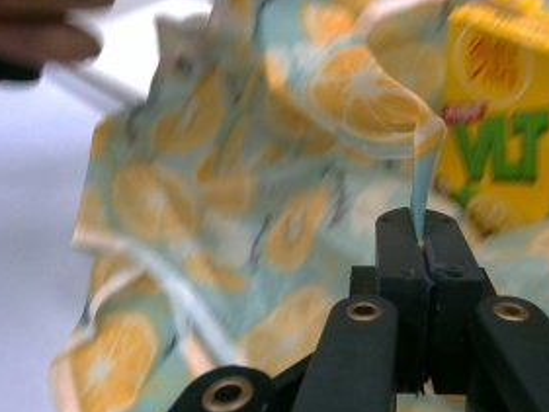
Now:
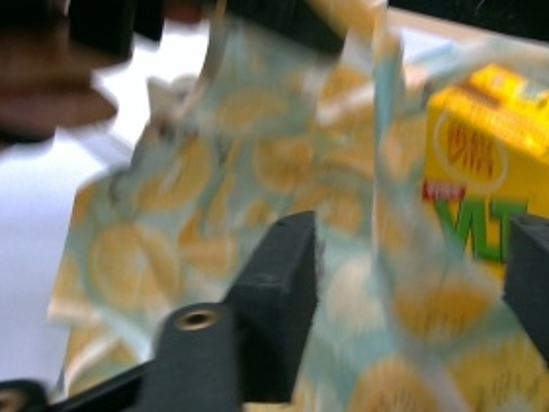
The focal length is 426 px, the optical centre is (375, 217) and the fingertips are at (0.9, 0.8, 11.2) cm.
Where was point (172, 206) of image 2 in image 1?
[188, 147]
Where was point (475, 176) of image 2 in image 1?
[497, 90]
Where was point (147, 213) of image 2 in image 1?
[164, 154]
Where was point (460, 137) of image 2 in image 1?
[481, 50]
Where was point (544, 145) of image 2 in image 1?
out of view
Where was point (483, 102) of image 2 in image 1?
[506, 13]
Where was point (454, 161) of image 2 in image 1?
[474, 77]
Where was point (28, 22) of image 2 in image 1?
out of view
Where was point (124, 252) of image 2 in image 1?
[143, 189]
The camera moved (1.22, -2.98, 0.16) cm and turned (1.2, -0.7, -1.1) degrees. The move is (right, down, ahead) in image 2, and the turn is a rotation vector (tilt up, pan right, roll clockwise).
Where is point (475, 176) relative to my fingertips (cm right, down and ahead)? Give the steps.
Match in image 1: (497, 90)
Lens distortion: small
With the camera's turn undone = (497, 90) rotated by (-1.2, 0.7, 1.1) degrees = (504, 102)
Parallax in y = 102 - 176 = -74 px
Pixels from centre = 102 - 217 = -115 px
Depth = (focal length × move down - pixels from centre × move ahead) / parallax = (426 × (-2.98) - (-115) × 0.16) / (-74) = (-1269.48 - (-18.4)) / (-74) = -1251.08 / (-74) = 16.9 cm
Right of the camera = (x - centre x) × depth / focal length = (475 - 375) × 16.9 / 426 = 4.0 cm
Down from the camera = (y - centre y) × depth / focal length = (176 - 217) × 16.9 / 426 = -1.6 cm
Offset = (right, down, depth) - fingertips = (4.0, -1.6, 16.9) - (0.9, 0.8, 11.2) = (3.1, -2.4, 5.7) cm
Between the fingers? no
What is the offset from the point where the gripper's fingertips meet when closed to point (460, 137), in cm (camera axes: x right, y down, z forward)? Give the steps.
Match in image 1: (481, 50)
Lens distortion: small
With the camera's turn undone = (481, 50) rotated by (-1.2, 0.7, 1.1) degrees = (489, 62)
Parallax in y = 62 - 137 = -75 px
Pixels from centre = 62 - 217 = -155 px
Depth = (focal length × move down - pixels from centre × move ahead) / parallax = (426 × (-2.98) - (-155) × 0.16) / (-75) = (-1269.48 - (-24.8)) / (-75) = -1244.68 / (-75) = 16.6 cm
Right of the camera = (x - centre x) × depth / focal length = (460 - 375) × 16.6 / 426 = 3.3 cm
Down from the camera = (y - centre y) × depth / focal length = (137 - 217) × 16.6 / 426 = -3.1 cm
Offset = (right, down, depth) - fingertips = (3.3, -3.1, 16.6) - (0.9, 0.8, 11.2) = (2.4, -3.9, 5.4) cm
Between the fingers? no
